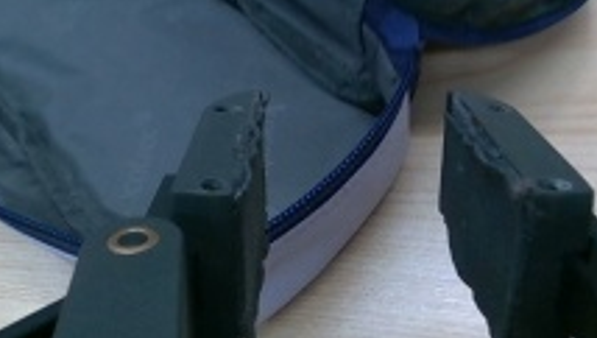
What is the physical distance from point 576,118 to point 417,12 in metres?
0.063

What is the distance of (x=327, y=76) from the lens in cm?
20.8

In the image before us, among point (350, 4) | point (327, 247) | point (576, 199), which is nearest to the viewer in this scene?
point (576, 199)

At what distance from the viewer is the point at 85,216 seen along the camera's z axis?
0.198m

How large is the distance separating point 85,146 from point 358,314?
0.356ft

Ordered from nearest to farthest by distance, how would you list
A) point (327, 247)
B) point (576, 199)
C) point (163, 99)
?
point (576, 199) → point (327, 247) → point (163, 99)

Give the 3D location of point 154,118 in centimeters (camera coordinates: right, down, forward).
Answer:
(-5.0, -1.8, 21.0)

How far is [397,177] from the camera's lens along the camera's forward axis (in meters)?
0.192

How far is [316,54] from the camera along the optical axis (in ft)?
0.692

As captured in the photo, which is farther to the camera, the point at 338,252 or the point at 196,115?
the point at 196,115

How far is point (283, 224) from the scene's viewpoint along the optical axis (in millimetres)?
137

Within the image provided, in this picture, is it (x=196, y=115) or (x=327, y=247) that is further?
(x=196, y=115)

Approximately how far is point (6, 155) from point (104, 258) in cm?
16.5

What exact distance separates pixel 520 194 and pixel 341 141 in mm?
128

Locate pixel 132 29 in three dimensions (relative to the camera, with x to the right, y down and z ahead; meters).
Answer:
(-0.064, -0.054, 0.231)

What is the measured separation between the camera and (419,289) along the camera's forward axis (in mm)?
176

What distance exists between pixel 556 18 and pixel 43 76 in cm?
18.2

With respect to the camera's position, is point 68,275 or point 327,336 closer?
point 327,336

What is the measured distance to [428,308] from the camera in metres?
0.173

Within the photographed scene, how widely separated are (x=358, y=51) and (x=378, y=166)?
5.3 centimetres

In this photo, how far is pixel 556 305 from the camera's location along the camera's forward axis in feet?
0.252

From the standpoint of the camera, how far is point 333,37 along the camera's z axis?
206mm

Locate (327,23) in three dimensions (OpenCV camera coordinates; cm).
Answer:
(1.0, -5.0, 20.4)
